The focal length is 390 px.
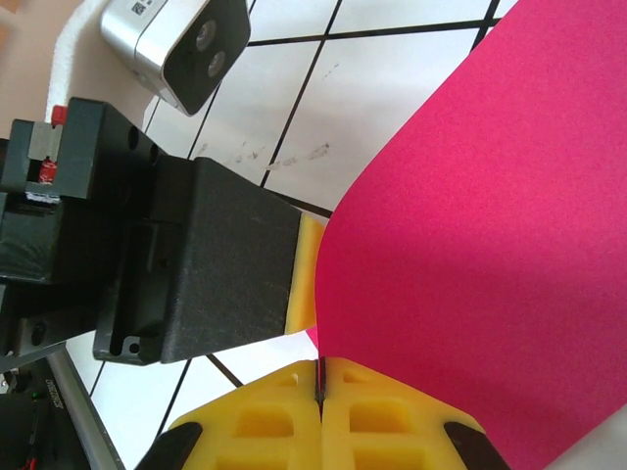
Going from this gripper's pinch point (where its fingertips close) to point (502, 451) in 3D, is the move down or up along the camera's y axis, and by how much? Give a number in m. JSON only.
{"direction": "down", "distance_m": 0.033}

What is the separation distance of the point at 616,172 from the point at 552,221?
0.075 ft

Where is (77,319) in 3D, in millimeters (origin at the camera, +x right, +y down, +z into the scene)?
(-63, 22, 103)

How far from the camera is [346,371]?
0.08 m

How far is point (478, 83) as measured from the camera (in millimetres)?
155

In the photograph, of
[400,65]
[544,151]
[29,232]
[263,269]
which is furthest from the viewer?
[400,65]

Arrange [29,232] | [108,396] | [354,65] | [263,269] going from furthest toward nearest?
1. [108,396]
2. [354,65]
3. [263,269]
4. [29,232]

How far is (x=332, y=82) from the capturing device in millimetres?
217

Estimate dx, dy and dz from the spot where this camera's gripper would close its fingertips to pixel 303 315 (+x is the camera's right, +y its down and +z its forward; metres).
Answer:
(-0.005, -0.012, 0.019)

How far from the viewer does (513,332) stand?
12.5 cm

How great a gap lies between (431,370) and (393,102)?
12.3 cm

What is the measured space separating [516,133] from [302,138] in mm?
115

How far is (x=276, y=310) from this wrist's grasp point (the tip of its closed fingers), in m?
0.03

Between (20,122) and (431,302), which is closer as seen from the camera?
(20,122)

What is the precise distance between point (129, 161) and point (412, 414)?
9.1 centimetres

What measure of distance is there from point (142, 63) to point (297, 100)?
0.13 m

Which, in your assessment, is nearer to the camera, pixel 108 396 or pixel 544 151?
pixel 544 151

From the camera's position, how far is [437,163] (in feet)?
0.52

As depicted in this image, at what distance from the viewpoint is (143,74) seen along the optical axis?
0.408 feet

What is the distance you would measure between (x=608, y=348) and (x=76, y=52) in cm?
17.5

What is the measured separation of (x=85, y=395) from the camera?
311 millimetres

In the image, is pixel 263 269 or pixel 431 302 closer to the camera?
pixel 263 269

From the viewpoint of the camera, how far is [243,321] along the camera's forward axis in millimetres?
108

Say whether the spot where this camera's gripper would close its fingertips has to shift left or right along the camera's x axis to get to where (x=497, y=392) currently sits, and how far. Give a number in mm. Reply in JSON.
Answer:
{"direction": "right", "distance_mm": 58}

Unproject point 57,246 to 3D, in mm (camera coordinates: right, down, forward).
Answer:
(-56, 2, 84)

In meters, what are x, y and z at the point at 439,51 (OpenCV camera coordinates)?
(0.058, -0.086, 0.176)

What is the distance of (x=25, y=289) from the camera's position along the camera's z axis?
0.09 m
